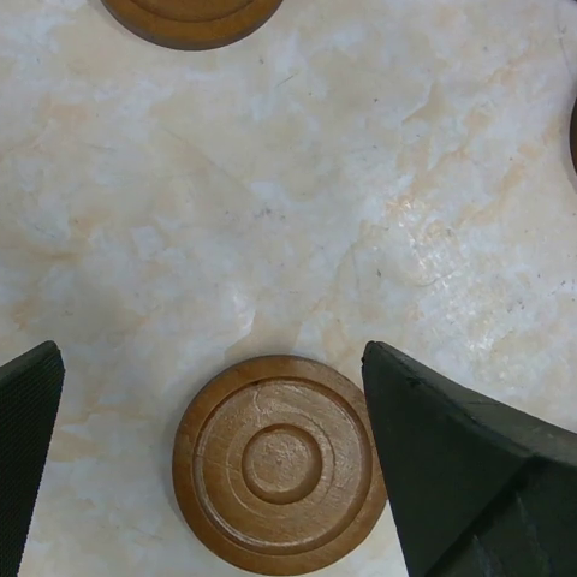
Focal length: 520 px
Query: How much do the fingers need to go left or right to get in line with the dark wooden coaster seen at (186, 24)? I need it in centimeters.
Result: The off-center distance of the dark wooden coaster seen at (186, 24) from the gripper centerline is 1.3 centimeters to the left.
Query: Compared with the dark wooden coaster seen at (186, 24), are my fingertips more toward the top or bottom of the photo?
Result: The fingertips are nearer the bottom of the photo than the dark wooden coaster seen at (186, 24).
